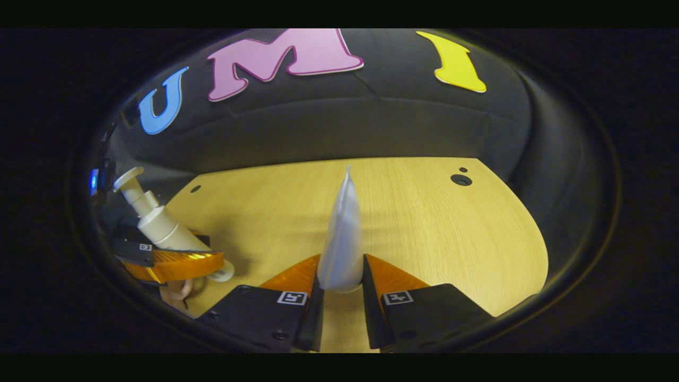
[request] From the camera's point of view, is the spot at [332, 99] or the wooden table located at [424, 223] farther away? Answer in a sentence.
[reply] Measured from the camera, the farther of the wooden table located at [424, 223] and the spot at [332, 99] is the spot at [332, 99].
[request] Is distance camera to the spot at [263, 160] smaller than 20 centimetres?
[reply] No
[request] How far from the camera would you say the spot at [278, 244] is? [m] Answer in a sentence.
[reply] From where the picture was taken, the spot at [278, 244] is about 0.237 metres away.
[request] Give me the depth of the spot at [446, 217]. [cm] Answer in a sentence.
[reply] The estimated depth of the spot at [446, 217] from the camera is 23.1 centimetres.
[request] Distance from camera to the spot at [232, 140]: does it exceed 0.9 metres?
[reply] No
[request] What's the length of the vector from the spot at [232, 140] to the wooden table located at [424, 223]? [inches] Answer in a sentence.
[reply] Taking depth into account, the spot at [232, 140] and the wooden table located at [424, 223] are 22.1 inches apart.
